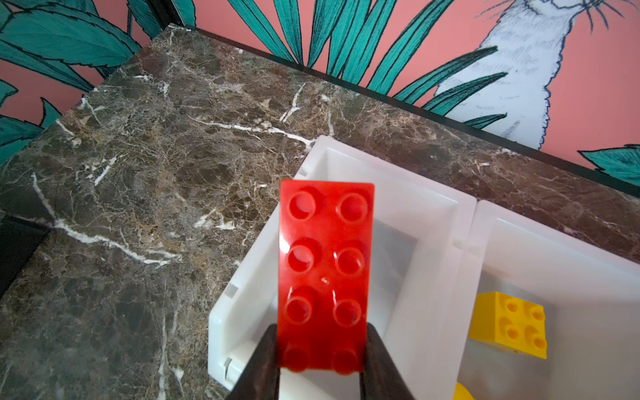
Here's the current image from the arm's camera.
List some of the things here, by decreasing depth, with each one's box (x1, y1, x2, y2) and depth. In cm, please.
- white plastic bin: [208, 137, 476, 400]; 19.4 cm
- yellow toy brick: [468, 292, 547, 359]; 15.3 cm

